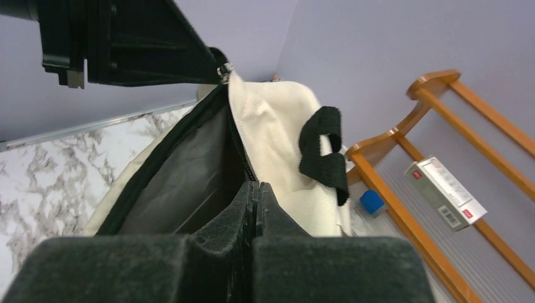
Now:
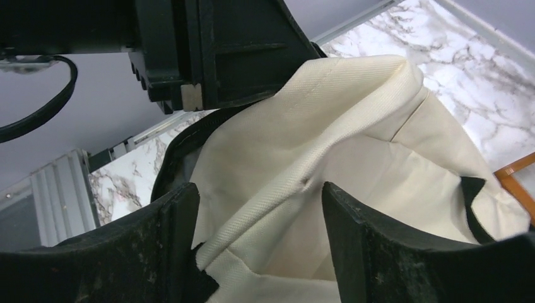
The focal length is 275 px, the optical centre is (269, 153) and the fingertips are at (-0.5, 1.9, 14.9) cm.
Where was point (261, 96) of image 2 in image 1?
[152, 83]
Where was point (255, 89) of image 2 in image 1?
[151, 75]
